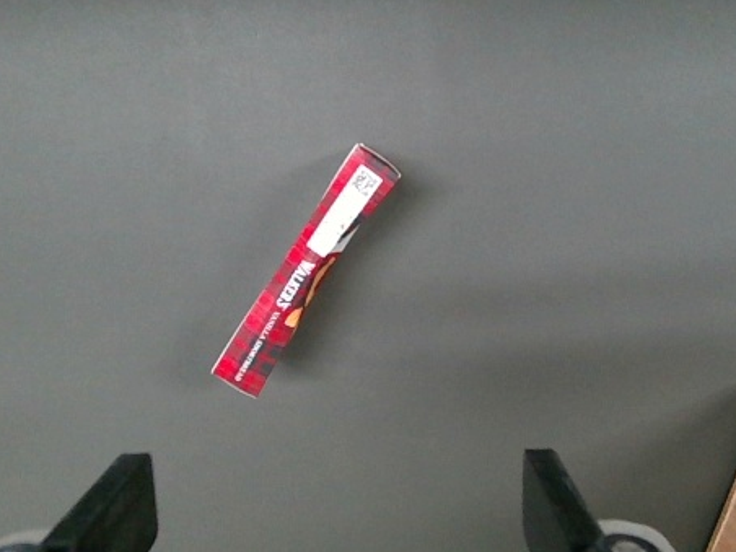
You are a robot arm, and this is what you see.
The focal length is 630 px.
Question: Where along the depth axis is point (580, 337), counting from the camera? In inches, please. Answer in JSON.
Answer: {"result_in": 22.7}

Question: How much is the distance from point (153, 376) to point (691, 487)? In inches, please. Answer in JSON.
Answer: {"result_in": 20.5}

Question: Report the depth value at point (96, 319). In inches, please. Answer in JSON.
Answer: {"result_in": 22.6}

Question: Give me the depth of point (153, 376). In inches, please. Answer in JSON.
Answer: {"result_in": 23.0}

Question: At what distance from the camera does point (0, 235) appear? In inches, please. Answer in JSON.
Answer: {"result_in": 22.0}

Question: camera to point (691, 487) distance pls
In inches, please. Answer in JSON.
Answer: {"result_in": 23.9}

Question: What's the camera depth reading for point (65, 326)? In inches, please. Answer in JSON.
Answer: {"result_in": 22.6}

